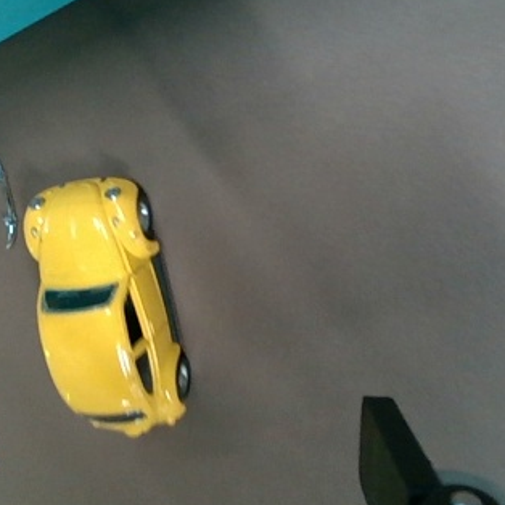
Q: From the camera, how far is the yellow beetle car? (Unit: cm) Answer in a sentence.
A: From where the picture was taken, the yellow beetle car is about 22.1 centimetres away.
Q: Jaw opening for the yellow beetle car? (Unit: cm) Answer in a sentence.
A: Edge to edge, the yellow beetle car spans 5.2 centimetres.
